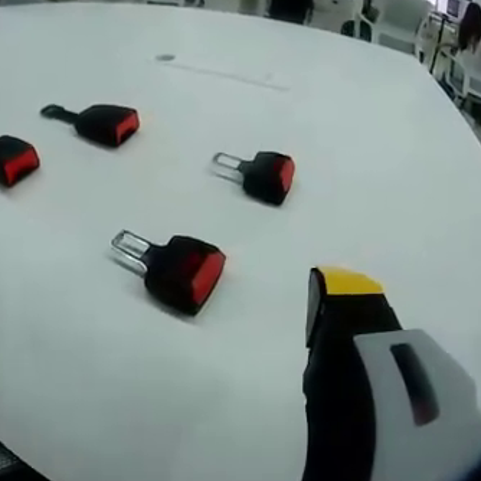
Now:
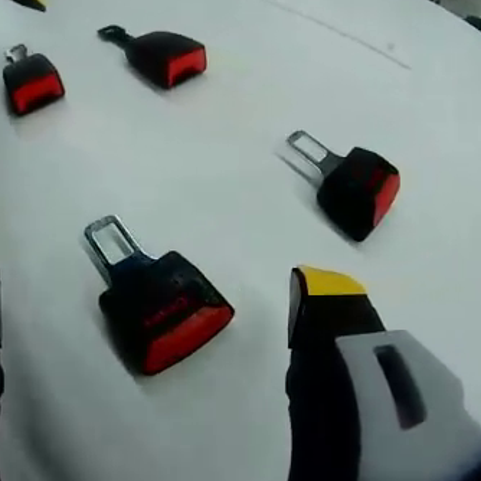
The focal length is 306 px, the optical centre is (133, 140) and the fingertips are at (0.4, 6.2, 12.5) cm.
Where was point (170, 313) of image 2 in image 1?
[192, 264]
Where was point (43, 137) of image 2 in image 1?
[38, 197]
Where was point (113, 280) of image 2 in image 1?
[146, 263]
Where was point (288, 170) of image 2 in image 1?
[218, 179]
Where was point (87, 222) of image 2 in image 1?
[110, 238]
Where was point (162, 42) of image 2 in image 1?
[104, 113]
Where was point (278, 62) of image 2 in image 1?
[187, 111]
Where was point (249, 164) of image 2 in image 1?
[192, 181]
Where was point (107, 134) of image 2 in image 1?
[86, 185]
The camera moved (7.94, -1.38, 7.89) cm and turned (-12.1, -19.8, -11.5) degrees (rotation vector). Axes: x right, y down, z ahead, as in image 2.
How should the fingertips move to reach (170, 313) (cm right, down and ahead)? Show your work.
In image 1: (192, 264)
Lens distortion: noticeable, but triangulation still works here
Corrected for the turn = (192, 264) rotated by (12.1, 19.8, 11.5) degrees = (283, 224)
Disparity in x = 283 - 170 = 113 px
Pixels from centre = 283 - 133 = 150 px
Depth = (focal length * move right - pixels from centre * move ahead) / disparity = (306 * 7.94 - 150 * 7.89) / 113 = (2429.64 - 1183.5) / 113 = 1246.14 / 113 = 11.0 cm
Right of the camera ≈ 1.5 cm
Down from the camera ≈ 7.1 cm
From the fingertips = (right, down, depth) - fingertips = (1.5, 7.1, 11.0) - (0.4, 6.2, 12.5) = (1.1, 0.9, -1.5) cm
Between the fingers? maybe
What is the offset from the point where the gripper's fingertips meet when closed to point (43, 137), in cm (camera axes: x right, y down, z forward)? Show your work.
In image 1: (38, 197)
Lens distortion: small
Corrected for the turn = (38, 197) rotated by (12.1, 19.8, 11.5) degrees = (144, 122)
Disparity in x = 144 - 43 = 101 px
Pixels from centre = 144 - 133 = 11 px
Depth = (focal length * move right - pixels from centre * move ahead) / disparity = (306 * 7.94 - 11 * 7.89) / 101 = (2429.64 - 86.79) / 101 = 2342.85 / 101 = 23.2 cm
Right of the camera ≈ -7.0 cm
Down from the camera ≈ -0.2 cm
From the fingertips = (right, down, depth) - fingertips = (-7.0, -0.2, 23.2) - (0.4, 6.2, 12.5) = (-7.4, -6.4, 10.7) cm
Between the fingers? no
